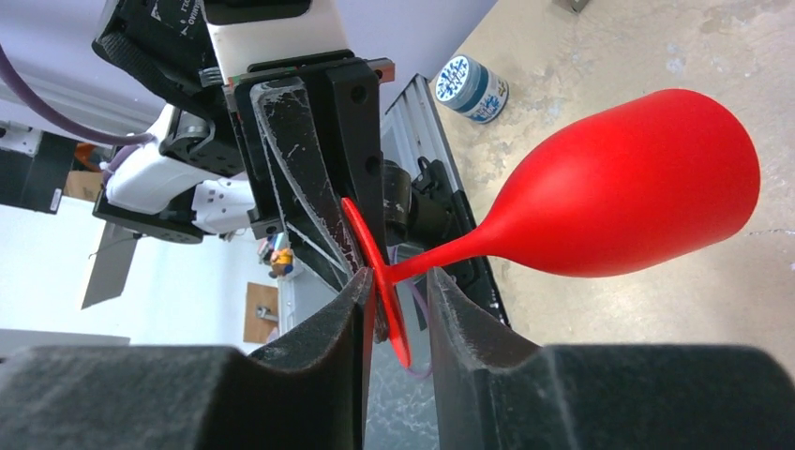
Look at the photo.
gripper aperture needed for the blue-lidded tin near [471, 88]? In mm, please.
61 mm
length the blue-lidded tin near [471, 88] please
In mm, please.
91 mm
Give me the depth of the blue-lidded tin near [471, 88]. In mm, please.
486 mm
